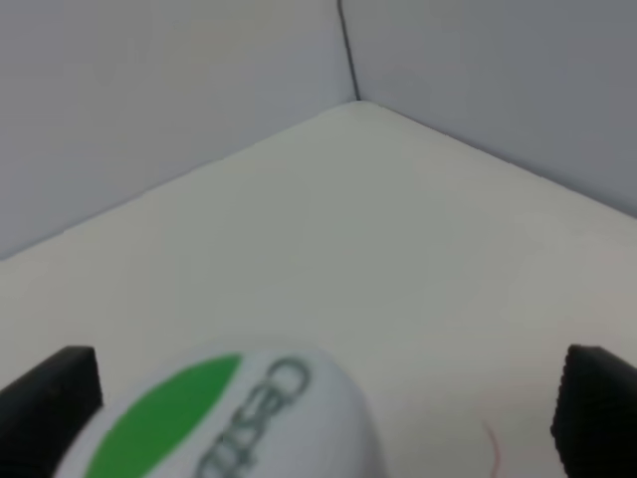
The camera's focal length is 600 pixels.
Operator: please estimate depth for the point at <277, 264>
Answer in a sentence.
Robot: It's roughly 36.5 centimetres from the lens.
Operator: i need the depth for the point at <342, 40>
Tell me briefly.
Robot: 52.6 centimetres from the camera.
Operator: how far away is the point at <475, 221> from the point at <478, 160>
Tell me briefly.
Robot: Best guess: 6.8 centimetres.
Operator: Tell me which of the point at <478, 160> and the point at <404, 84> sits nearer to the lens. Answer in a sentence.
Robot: The point at <478, 160> is closer to the camera.
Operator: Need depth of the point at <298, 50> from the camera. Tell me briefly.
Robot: 50.8 centimetres or so.
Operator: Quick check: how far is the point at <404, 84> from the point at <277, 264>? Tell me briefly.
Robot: Straight line: 20.1 centimetres.
